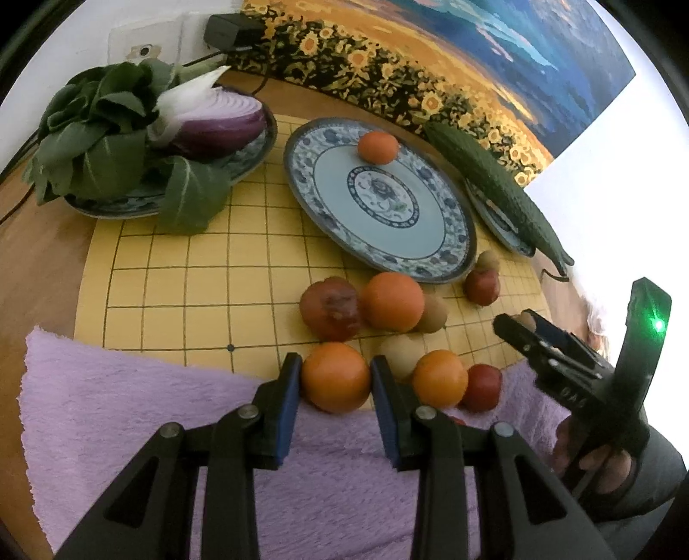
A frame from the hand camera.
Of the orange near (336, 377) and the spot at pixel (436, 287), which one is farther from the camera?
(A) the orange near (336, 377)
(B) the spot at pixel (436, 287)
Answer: B
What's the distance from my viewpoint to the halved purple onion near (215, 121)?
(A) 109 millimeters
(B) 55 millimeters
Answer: A
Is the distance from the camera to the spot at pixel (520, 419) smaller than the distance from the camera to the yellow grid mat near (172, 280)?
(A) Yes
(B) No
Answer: B
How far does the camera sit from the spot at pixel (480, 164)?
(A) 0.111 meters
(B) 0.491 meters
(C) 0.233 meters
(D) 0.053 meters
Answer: C
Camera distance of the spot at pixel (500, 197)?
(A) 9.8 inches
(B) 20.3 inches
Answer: A
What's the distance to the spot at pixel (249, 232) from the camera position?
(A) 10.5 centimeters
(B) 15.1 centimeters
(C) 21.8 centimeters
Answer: B
